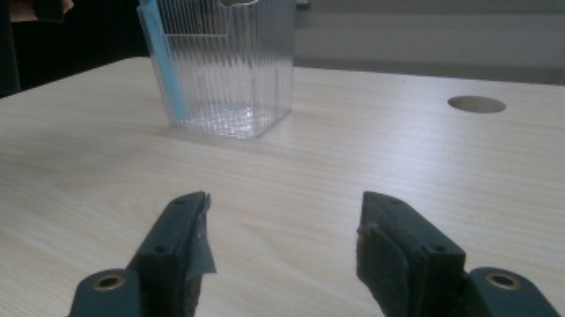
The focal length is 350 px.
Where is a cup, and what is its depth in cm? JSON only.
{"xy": [220, 41], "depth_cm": 26.1}
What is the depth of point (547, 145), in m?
0.25
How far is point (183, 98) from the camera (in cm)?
31.1
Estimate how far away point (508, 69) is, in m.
1.23
